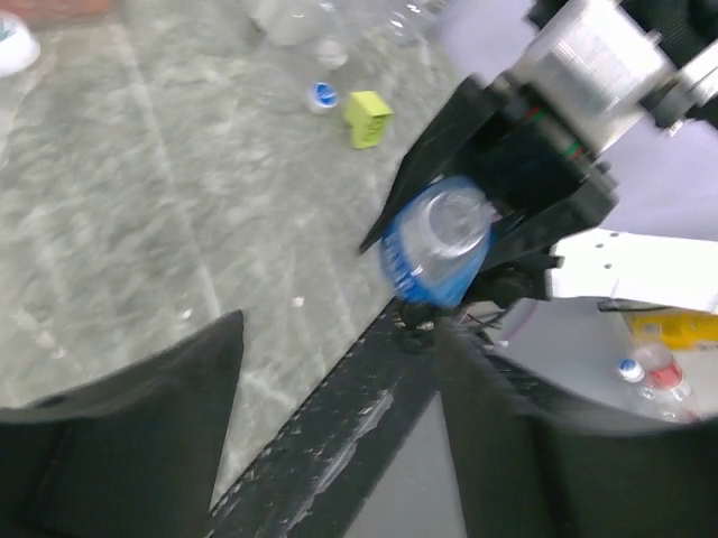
Operator: Which side edge of the image, right or left, would the white bottle cap at (18,45) reach first if pushed sideways along the shortest route out?
A) right
B) left
Robot: B
Operator: Moving from the yellow-green block at (367,112) to the white bottle cap at (18,45), does the horizontal pixel coordinate increase?
A) yes
B) no
Robot: B
